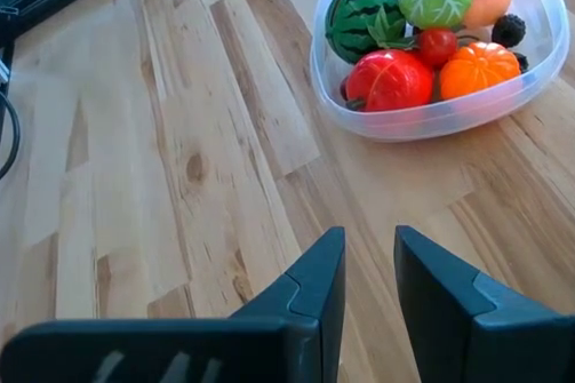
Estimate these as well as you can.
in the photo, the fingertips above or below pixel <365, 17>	below
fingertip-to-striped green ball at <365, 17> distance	21.7cm
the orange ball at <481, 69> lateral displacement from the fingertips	right by 8.9cm
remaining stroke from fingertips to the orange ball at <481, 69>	16.9cm
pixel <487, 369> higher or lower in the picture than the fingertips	lower
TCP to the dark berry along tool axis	20.3cm
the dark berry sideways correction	right by 11.8cm
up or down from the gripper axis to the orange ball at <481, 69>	up
